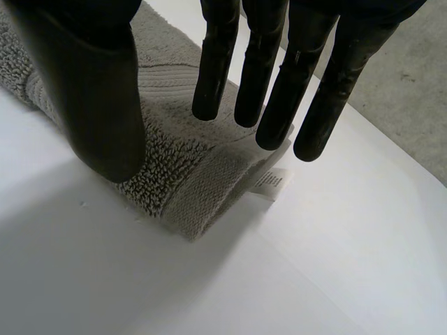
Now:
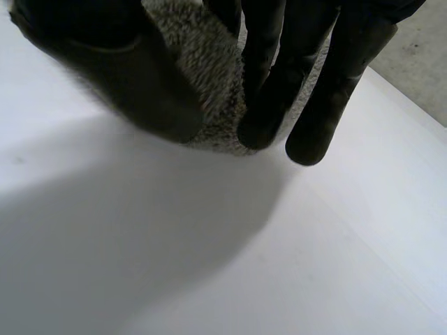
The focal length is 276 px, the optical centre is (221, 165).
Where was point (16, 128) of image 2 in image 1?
out of view
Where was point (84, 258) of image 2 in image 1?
out of view
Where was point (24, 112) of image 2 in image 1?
out of view
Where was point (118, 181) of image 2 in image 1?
out of view
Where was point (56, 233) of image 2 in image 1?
out of view
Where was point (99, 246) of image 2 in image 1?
out of view
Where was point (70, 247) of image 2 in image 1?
out of view
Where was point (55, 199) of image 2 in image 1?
out of view
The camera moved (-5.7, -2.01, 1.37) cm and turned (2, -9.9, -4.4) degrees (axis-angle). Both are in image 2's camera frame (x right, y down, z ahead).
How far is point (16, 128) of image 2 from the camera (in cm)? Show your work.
Same point in image 1: out of view, so can't triangulate
Depth by eye ~ 19.2 cm
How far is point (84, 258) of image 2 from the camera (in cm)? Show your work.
Same point in image 1: out of view, so can't triangulate
Depth by eye ~ 16.5 cm
